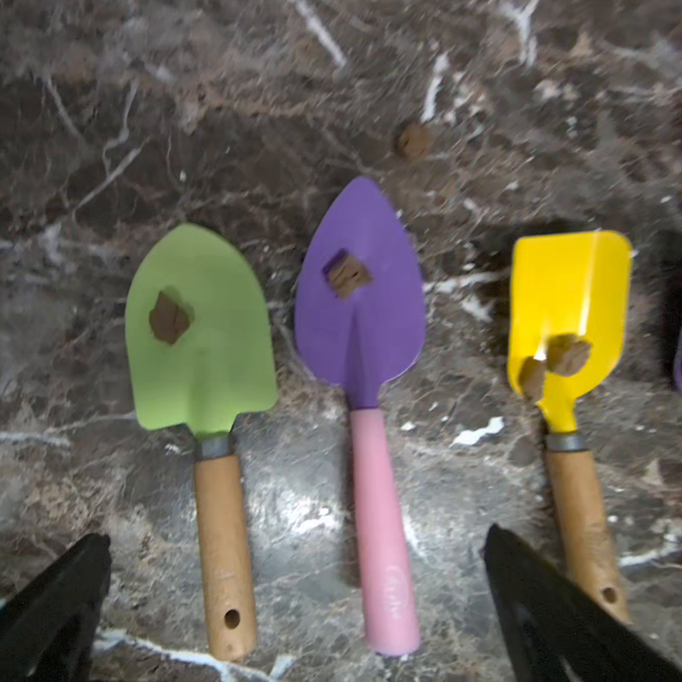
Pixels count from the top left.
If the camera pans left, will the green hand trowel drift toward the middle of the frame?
yes

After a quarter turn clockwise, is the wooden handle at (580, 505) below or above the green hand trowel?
below

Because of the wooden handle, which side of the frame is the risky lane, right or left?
right

